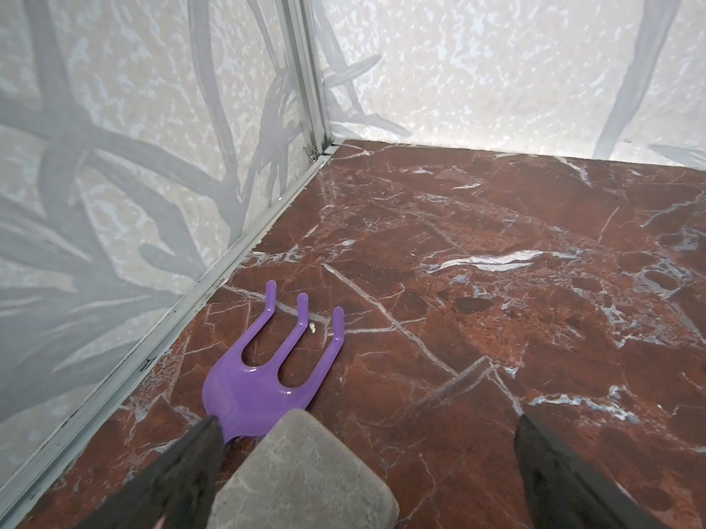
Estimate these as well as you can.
The camera depth at pixel 75,339 is 0.254 meters.
The estimated depth of pixel 700,467 from the camera is 0.140 meters.
Relative to the camera, pixel 602,102 sits at a depth of 0.324 meters.
Weighing pixel 455,386 against pixel 97,199 for camera distance, the nearer is pixel 455,386.
